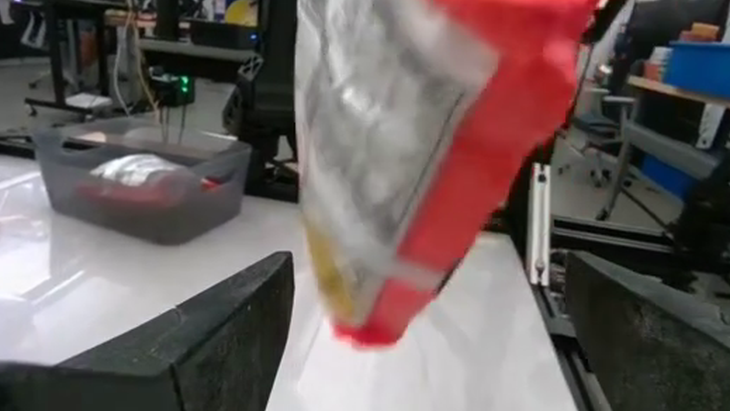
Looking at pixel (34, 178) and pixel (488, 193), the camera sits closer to pixel (488, 193).
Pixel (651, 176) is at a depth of 2.799 m.
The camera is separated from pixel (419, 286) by 0.109 m.
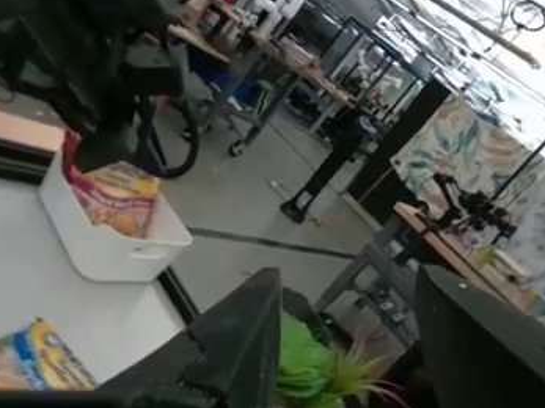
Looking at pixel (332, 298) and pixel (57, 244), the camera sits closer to pixel (57, 244).
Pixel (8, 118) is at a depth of 0.800 m.
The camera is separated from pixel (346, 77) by 5.092 m.
